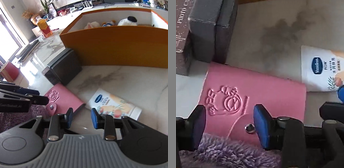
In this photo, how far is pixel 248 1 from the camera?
26.2cm

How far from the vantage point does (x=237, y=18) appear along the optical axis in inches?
9.99

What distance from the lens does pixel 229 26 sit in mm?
166

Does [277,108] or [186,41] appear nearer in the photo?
[186,41]

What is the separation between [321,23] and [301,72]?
0.084 m

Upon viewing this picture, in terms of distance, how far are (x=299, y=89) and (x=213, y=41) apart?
0.099 m

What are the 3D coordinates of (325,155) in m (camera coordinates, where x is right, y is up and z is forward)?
(0.028, -0.031, 0.086)

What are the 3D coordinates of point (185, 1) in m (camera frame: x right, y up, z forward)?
(-0.069, 0.076, 0.181)

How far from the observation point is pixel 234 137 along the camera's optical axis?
184 mm

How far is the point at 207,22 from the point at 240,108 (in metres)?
0.083

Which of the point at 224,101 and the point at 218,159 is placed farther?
the point at 224,101

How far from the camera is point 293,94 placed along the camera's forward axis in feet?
0.702

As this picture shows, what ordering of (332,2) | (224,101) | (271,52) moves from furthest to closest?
1. (332,2)
2. (271,52)
3. (224,101)

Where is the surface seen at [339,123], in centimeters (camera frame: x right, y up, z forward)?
(4.0, -2.0, 10.2)

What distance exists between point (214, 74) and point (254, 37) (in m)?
0.076

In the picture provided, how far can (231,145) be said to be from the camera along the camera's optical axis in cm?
15.7

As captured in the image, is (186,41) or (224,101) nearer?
(186,41)

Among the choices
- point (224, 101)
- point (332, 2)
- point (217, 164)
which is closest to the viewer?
point (217, 164)

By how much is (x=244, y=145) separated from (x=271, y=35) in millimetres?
143

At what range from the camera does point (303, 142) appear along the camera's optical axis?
3.37 inches

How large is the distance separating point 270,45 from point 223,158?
0.484 ft

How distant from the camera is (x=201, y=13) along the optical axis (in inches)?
6.28

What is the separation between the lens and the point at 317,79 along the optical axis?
0.787 feet
